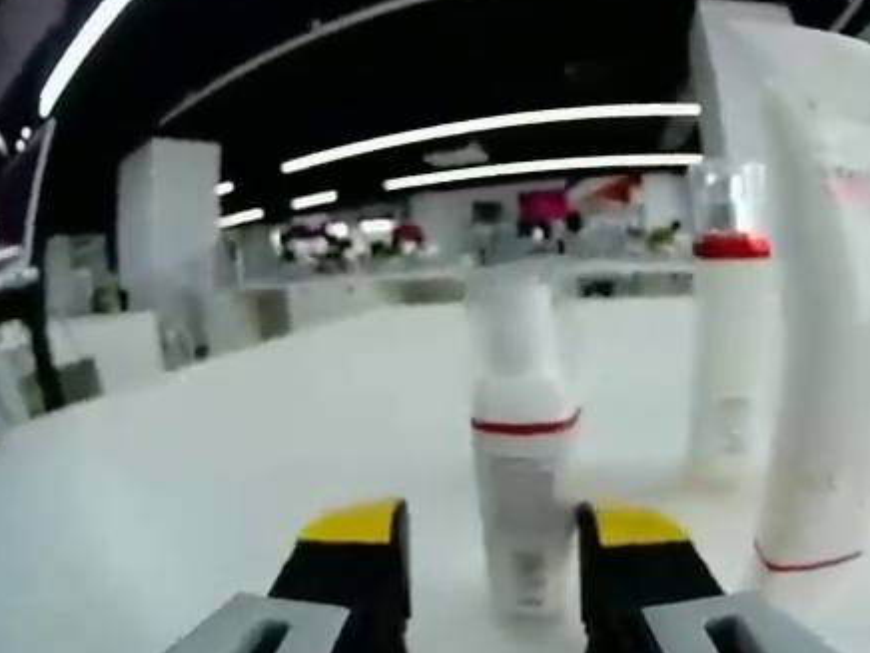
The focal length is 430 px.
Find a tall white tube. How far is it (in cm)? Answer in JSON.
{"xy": [837, 322], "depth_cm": 7.6}
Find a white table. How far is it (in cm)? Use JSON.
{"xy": [162, 522], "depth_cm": 16.2}
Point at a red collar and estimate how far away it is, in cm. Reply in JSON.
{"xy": [733, 246], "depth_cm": 17.0}
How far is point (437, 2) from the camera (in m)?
2.354
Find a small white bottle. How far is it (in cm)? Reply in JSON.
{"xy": [521, 452], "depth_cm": 10.8}
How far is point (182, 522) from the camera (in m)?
0.167
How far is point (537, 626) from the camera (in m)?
0.121
